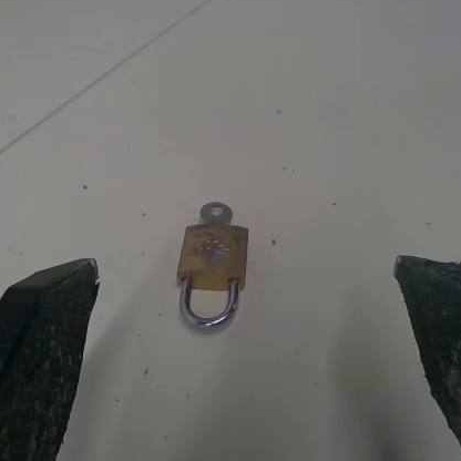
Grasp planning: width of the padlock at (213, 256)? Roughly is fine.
I'd put it at 2 centimetres.
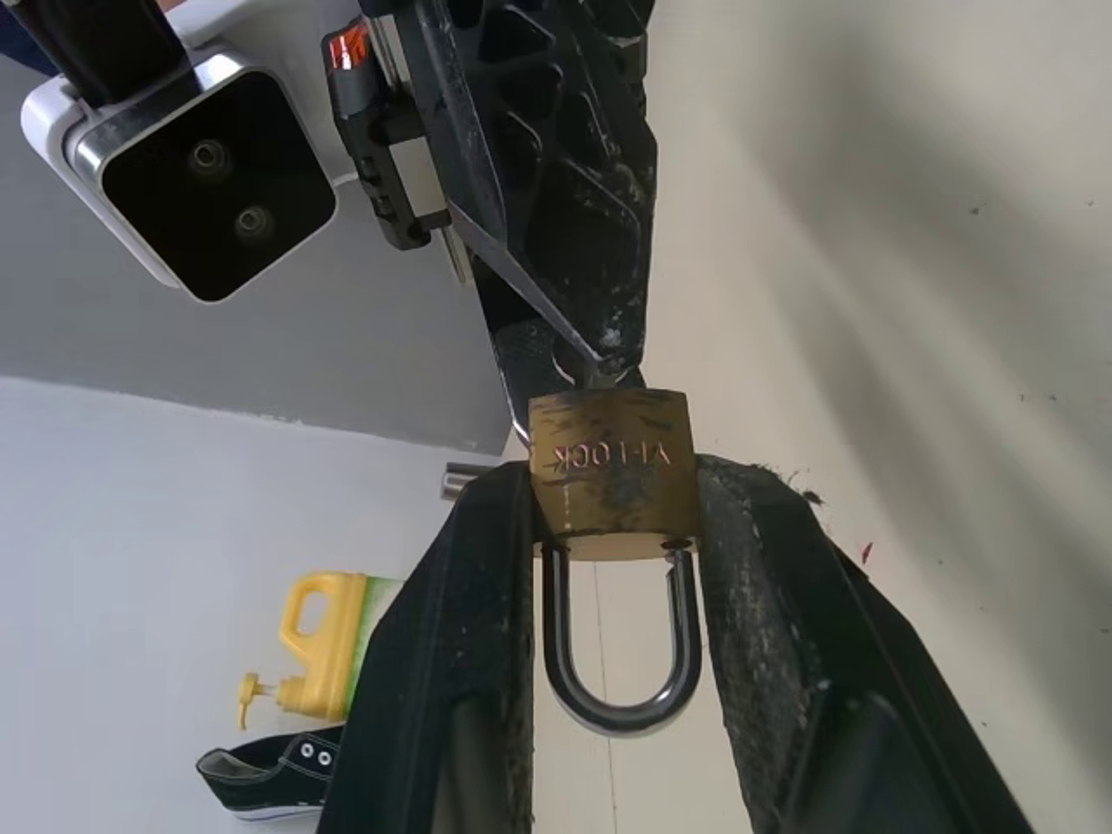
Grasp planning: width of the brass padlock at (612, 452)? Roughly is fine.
I'd put it at 2 centimetres.
